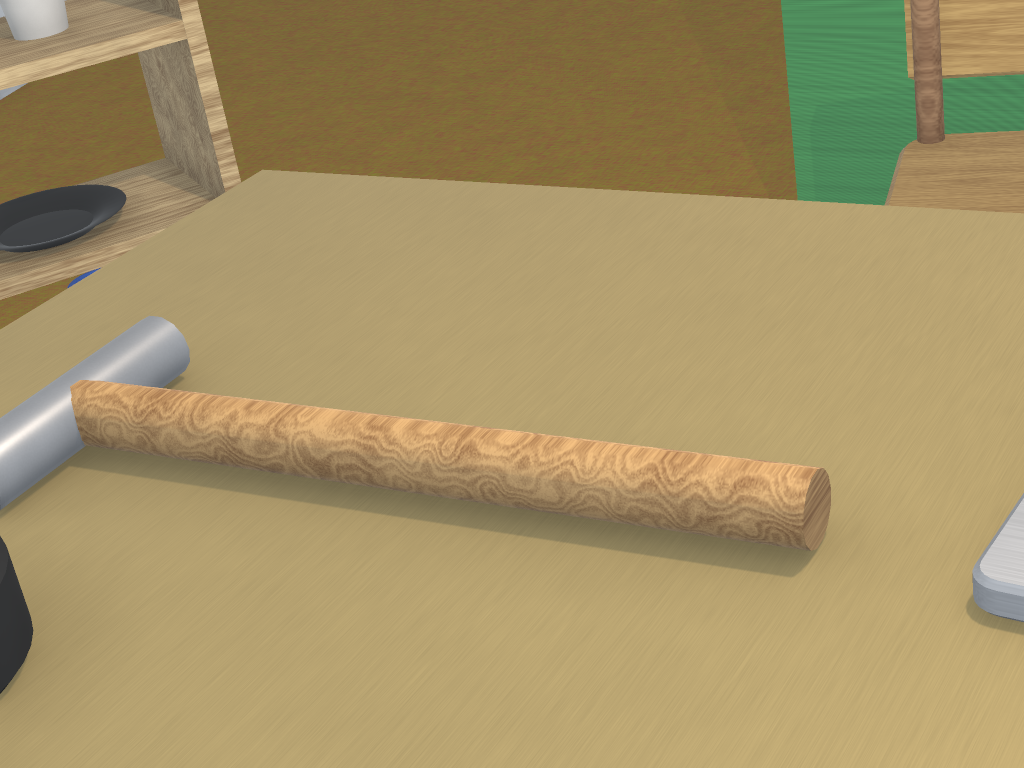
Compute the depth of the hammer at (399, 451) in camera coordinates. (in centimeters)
55.7 cm
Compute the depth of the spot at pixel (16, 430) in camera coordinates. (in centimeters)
60.7 cm
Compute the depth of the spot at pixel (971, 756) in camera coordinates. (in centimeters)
41.5 cm
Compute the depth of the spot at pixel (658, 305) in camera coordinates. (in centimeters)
67.5 cm
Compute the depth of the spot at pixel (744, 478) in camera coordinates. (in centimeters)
50.1 cm
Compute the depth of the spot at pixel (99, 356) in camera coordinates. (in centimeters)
65.0 cm
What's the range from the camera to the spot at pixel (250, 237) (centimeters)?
81.6 cm
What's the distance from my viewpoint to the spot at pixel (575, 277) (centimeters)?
71.2 cm
